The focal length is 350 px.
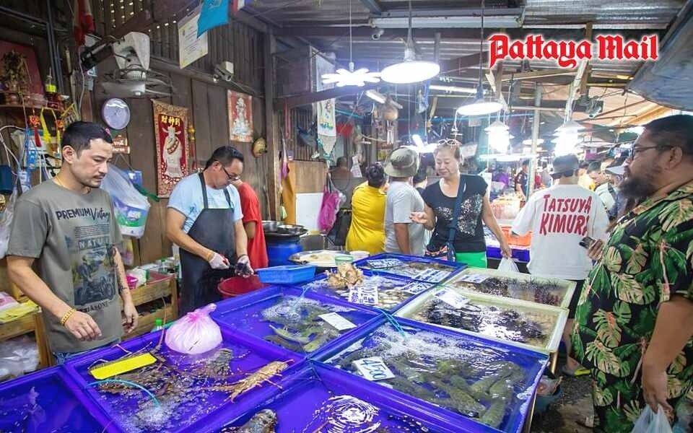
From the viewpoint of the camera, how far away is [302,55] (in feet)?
19.5

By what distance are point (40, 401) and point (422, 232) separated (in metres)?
3.65

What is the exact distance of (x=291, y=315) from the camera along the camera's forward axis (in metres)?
2.02

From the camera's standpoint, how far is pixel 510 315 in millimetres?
2068

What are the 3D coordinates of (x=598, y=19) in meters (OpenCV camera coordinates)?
(3.02, -2.35, 4.13)

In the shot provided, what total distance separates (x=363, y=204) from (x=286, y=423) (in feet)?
10.5

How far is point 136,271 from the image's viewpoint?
12.2 feet

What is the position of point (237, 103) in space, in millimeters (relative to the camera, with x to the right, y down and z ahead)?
(-1757, -1827, 5582)

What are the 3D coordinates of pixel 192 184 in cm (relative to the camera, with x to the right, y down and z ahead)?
(-137, -29, 307)

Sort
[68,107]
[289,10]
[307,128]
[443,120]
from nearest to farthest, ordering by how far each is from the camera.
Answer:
1. [68,107]
2. [289,10]
3. [307,128]
4. [443,120]

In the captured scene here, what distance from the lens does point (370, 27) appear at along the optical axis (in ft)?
17.8

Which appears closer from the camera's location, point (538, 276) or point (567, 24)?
point (538, 276)

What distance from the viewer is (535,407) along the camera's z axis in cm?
281

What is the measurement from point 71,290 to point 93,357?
2.60ft

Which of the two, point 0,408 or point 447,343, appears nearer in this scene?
point 0,408

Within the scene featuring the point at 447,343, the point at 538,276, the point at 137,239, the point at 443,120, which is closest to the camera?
the point at 447,343

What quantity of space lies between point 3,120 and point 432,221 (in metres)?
3.93

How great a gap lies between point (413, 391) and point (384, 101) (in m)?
7.08

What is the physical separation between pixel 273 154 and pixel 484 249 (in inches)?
159

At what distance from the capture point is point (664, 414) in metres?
1.49

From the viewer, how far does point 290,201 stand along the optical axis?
664 cm

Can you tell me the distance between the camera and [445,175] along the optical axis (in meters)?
3.49

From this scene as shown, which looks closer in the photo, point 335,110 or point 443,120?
point 335,110
